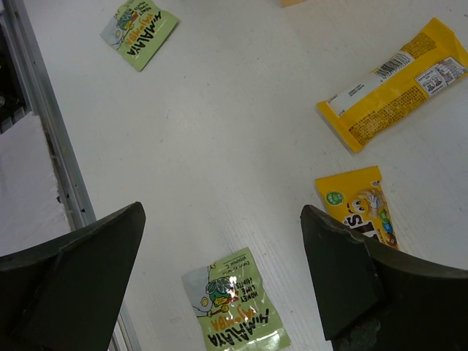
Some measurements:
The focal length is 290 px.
In the left-right direction, the yellow bar wrapper located at x=395, y=80 is displaced from the claw by 16.1 cm to the right.
